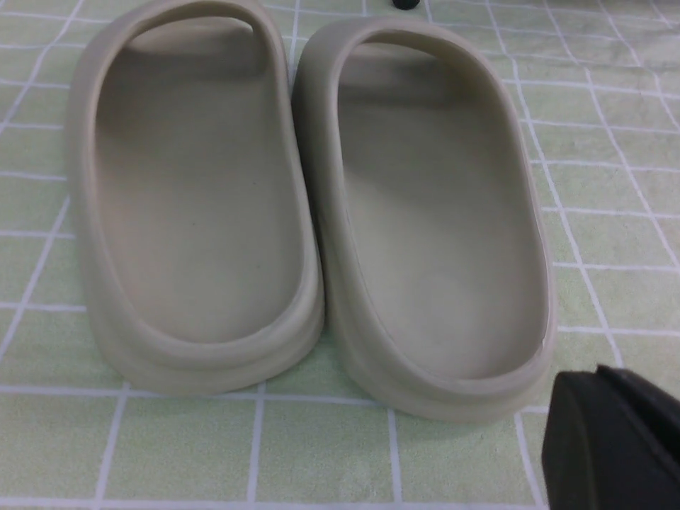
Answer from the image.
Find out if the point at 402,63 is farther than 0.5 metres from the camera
no
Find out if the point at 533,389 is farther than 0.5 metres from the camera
no
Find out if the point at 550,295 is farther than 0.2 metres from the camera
yes
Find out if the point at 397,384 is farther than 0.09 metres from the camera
yes
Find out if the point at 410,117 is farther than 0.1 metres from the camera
yes
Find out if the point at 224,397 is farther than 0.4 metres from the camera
no
